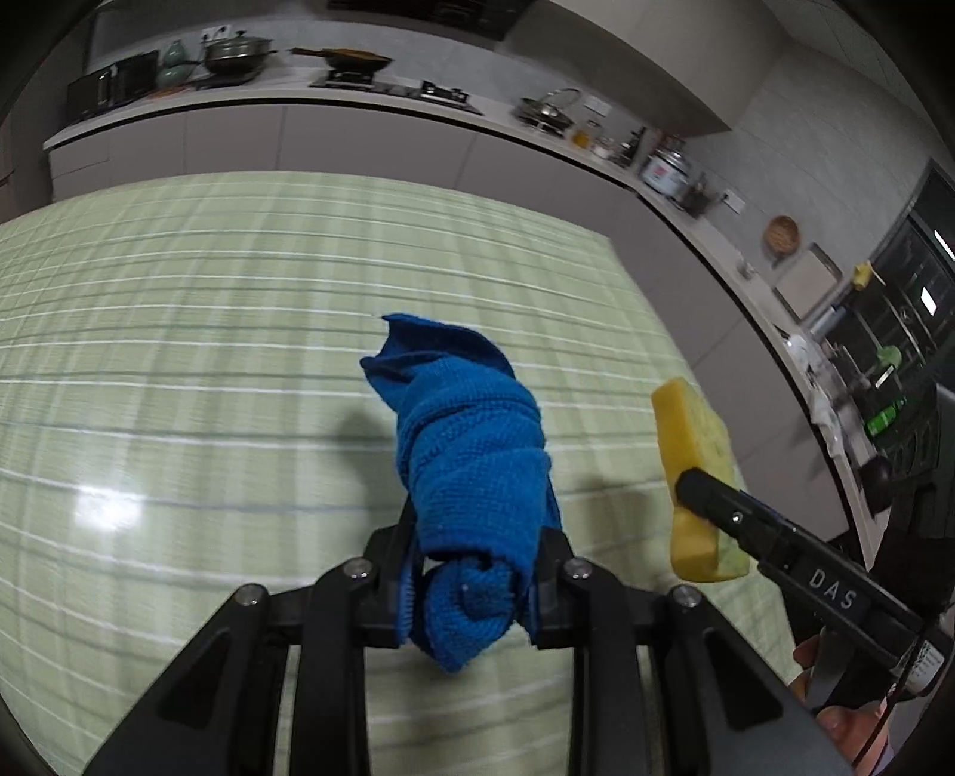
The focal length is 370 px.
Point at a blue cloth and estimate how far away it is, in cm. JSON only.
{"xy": [472, 462], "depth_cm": 9.0}
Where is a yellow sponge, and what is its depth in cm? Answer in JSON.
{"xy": [691, 432], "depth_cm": 15.1}
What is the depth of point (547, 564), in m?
0.08
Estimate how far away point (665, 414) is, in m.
0.17
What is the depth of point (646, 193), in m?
1.41
